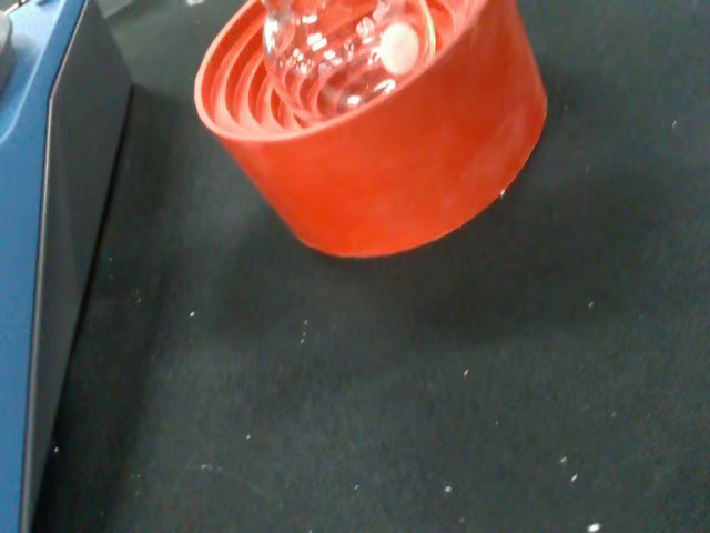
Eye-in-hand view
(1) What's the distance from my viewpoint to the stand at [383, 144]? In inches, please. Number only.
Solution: 6.5
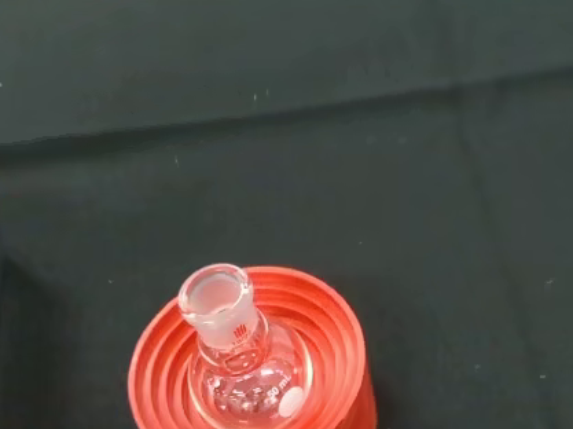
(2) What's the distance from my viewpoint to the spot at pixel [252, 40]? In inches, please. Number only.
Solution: 22.1
